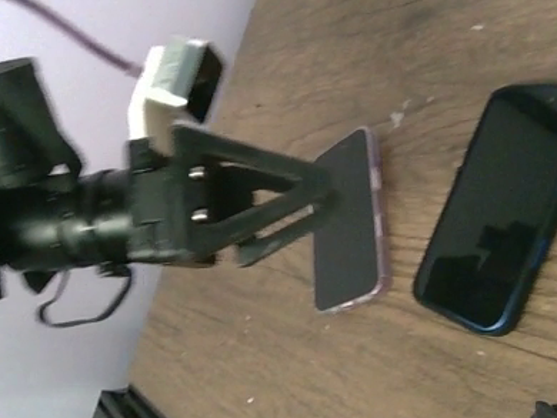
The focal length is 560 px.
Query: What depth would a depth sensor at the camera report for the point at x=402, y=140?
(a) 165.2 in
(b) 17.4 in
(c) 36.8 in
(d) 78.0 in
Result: b
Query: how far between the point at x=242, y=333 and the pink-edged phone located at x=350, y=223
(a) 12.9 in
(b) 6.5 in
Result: b
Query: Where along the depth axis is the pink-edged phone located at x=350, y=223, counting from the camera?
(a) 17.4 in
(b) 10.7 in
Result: a
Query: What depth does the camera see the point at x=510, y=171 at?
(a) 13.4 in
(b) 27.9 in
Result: a
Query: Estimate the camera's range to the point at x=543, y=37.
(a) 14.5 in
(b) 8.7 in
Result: a
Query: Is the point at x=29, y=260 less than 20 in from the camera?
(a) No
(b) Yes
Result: b
